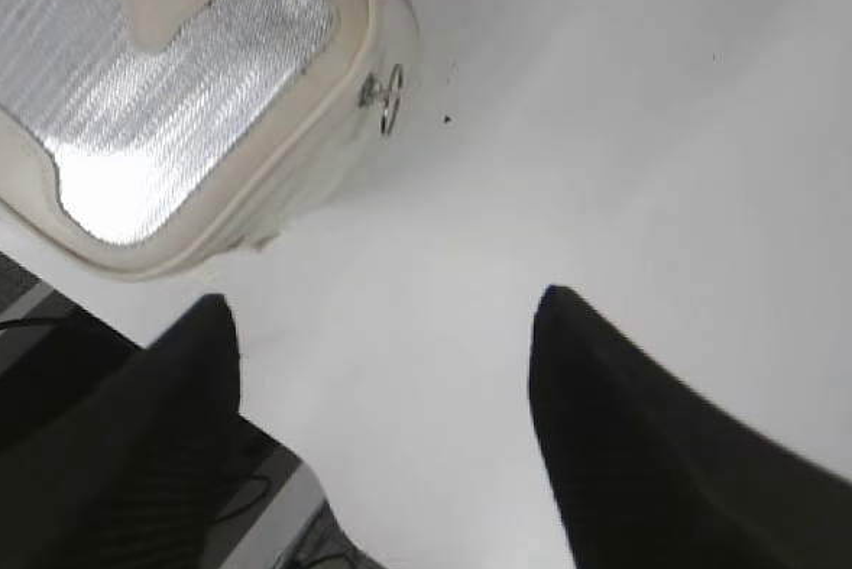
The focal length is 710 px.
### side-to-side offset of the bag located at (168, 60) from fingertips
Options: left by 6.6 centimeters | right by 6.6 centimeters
left by 6.6 centimeters

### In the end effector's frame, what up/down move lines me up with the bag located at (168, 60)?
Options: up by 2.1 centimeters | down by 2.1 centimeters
up by 2.1 centimeters

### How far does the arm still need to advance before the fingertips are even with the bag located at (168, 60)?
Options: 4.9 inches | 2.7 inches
4.9 inches

